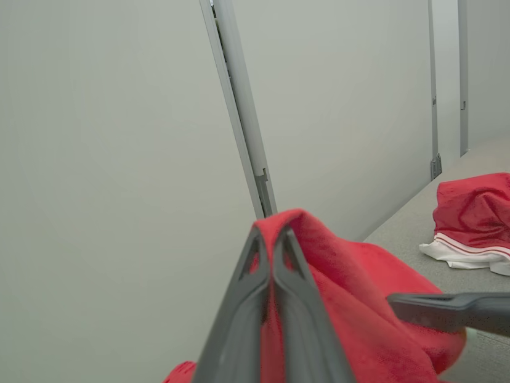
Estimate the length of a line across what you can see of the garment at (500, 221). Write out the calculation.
Actual span ≈ 15.3 cm
Edge pixels: (493, 271), (507, 173)
Apparent span = √((507 - 493)² + (271 - 173)²) = 99 px
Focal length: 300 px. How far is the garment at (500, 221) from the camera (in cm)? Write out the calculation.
Distance from the camera = focal length · actual span / apparent span = 300 · 15.3 / 99 = 46.4 cm
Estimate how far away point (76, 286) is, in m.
0.493
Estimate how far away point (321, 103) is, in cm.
86.3
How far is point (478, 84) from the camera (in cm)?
125.7
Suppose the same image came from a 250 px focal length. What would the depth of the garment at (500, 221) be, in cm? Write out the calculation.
Distance from the camera = focal length · actual span / apparent span = 250 · 15.3 / 99 = 38.6 cm
